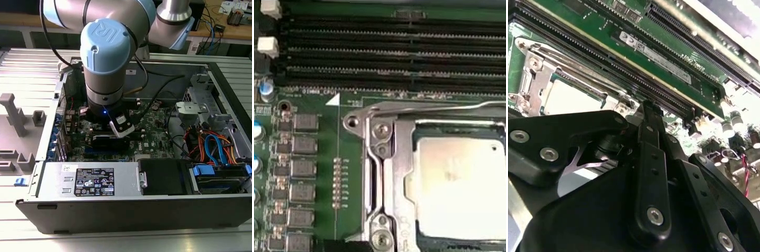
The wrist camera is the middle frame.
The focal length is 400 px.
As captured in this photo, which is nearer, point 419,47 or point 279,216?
point 279,216

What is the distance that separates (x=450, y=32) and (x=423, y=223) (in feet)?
0.30

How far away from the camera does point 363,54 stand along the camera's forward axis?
19.3 centimetres

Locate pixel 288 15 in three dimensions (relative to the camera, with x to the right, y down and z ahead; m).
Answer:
(-0.044, -0.053, 0.185)

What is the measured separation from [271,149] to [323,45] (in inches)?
2.20

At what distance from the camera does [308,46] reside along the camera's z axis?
0.19m

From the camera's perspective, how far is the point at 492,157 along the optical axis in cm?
18.3

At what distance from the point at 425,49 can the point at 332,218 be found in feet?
0.30

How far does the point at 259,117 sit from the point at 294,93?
2.0 centimetres

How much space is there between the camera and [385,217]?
17.4cm

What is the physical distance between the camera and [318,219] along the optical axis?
0.17m

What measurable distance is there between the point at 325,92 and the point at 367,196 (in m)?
0.05

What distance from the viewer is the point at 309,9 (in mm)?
196

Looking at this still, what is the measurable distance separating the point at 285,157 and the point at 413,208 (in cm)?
5.9

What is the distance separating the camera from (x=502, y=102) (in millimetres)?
196

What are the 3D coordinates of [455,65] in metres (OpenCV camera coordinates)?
(0.035, -0.029, 0.197)

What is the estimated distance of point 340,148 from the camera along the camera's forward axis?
18.2cm

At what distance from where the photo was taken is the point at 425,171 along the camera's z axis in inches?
7.02

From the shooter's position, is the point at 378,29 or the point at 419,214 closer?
the point at 419,214

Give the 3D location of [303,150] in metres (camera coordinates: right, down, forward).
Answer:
(-0.033, 0.011, 0.173)
